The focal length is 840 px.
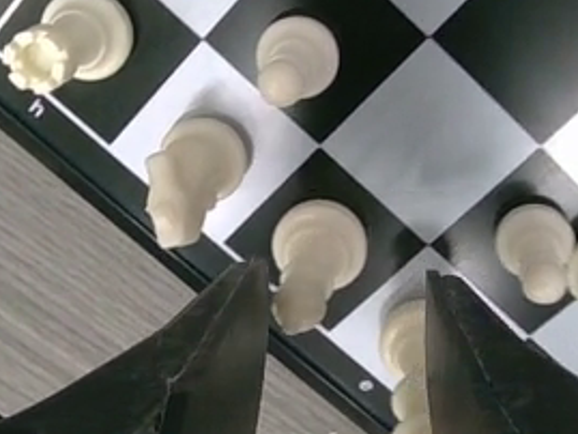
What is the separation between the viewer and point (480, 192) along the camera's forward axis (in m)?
0.170

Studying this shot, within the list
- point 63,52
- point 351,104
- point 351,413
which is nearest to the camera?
point 63,52

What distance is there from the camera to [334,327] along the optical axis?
19.0cm

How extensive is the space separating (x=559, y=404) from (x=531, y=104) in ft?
0.293

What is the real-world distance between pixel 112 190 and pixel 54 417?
0.345ft

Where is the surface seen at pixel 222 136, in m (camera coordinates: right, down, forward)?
(-0.013, -0.016, 0.168)

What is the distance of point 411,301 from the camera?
183 mm

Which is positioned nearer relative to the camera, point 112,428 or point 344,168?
point 112,428

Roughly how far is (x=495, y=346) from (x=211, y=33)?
91mm

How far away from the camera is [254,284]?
0.460 ft

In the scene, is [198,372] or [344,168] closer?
[198,372]

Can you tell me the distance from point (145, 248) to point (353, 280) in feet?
0.153

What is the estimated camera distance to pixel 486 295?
18.0cm

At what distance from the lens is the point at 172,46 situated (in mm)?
168

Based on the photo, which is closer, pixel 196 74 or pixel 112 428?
pixel 112 428

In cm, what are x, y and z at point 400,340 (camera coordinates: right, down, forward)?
(2.4, 2.6, 17.7)

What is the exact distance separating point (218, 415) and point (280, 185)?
8.1 cm

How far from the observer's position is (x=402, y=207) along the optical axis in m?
0.174

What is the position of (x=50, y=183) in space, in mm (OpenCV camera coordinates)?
(-56, -8, 205)

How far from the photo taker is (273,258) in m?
0.185

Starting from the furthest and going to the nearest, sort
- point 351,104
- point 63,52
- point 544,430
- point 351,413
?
point 351,413
point 351,104
point 63,52
point 544,430

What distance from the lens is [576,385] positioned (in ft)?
0.298

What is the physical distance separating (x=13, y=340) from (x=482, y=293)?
0.123 m
